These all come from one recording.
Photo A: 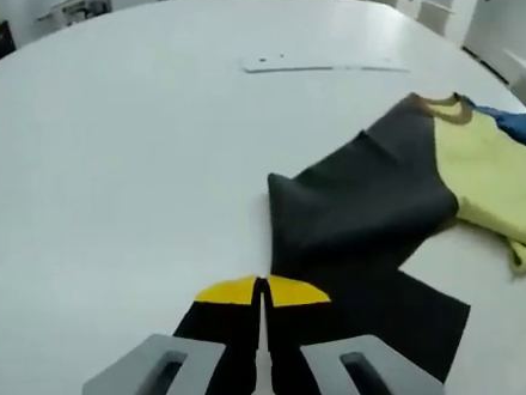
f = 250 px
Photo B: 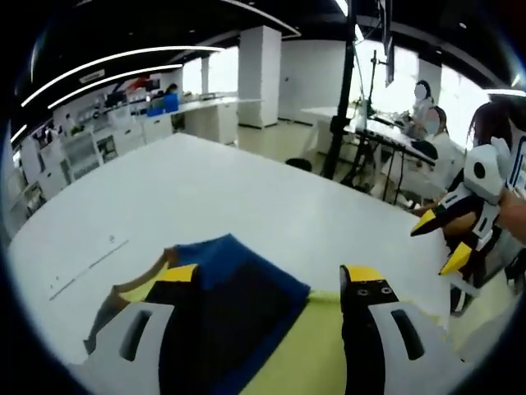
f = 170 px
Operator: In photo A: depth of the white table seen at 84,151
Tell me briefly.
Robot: Somewhere near 207 mm.
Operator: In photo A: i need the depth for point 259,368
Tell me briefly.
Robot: Approximately 125 mm.
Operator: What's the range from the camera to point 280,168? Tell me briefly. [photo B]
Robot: Somewhere near 480 mm.
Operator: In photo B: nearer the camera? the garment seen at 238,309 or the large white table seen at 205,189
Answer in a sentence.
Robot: The garment is in front.
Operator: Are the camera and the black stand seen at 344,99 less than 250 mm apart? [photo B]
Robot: No
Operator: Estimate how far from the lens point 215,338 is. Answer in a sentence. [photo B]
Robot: Its depth is about 139 mm.
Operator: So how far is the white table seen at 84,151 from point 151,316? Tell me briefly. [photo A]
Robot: 177 mm
